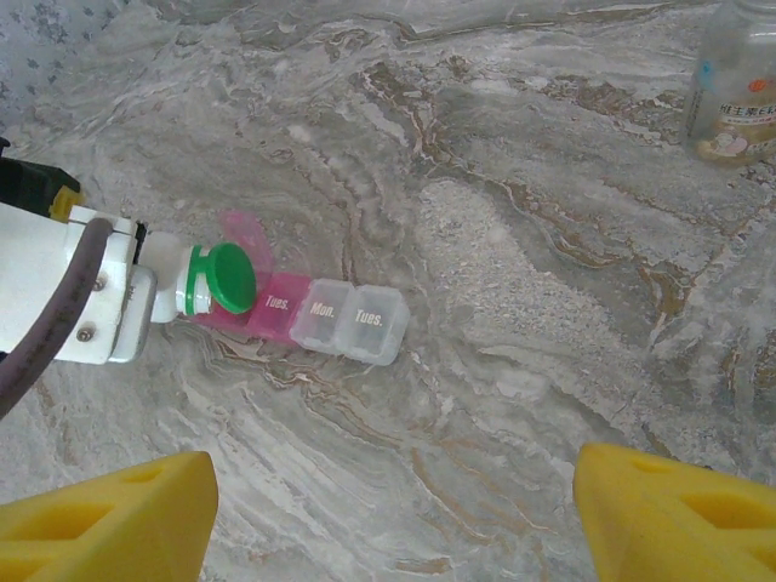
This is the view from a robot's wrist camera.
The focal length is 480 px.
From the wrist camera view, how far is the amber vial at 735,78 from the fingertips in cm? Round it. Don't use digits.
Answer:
Twenty-four centimetres
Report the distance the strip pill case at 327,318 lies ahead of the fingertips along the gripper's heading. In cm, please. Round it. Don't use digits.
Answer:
Sixteen centimetres
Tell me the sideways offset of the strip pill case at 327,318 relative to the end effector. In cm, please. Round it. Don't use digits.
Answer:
Three centimetres to the left
